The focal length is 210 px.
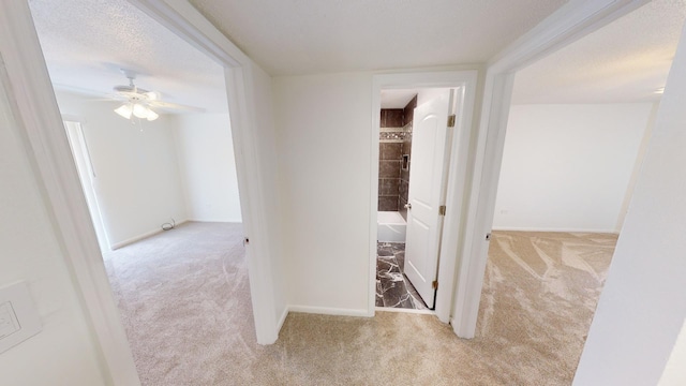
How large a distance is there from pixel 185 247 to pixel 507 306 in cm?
436

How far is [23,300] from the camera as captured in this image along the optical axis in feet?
1.50

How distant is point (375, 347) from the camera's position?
1600 millimetres

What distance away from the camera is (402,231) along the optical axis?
11.4 feet

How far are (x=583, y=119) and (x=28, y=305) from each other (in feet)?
18.8

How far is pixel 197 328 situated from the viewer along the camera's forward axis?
179 cm

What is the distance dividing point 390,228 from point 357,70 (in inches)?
102

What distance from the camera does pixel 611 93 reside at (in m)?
2.78

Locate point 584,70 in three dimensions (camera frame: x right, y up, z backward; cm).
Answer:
(229, 116, -195)

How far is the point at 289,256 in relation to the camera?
1.89 metres

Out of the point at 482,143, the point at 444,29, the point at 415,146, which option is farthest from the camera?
the point at 415,146

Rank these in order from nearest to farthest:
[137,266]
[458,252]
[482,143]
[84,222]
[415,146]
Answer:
[84,222] → [482,143] → [458,252] → [415,146] → [137,266]

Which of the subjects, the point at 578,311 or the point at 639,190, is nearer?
the point at 639,190

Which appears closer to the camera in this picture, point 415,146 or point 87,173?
point 415,146

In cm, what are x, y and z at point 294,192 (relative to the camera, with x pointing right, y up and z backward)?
(-41, 0, -175)

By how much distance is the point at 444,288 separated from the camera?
5.76ft

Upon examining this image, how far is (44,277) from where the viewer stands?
489 mm

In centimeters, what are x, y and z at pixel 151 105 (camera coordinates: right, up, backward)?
(-259, 118, -279)

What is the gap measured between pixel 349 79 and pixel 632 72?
9.38 ft

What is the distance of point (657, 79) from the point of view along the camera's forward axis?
7.32 feet

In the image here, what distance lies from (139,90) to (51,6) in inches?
48.7

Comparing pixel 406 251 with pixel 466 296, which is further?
pixel 406 251

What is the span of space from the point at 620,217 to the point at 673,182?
5.28 meters
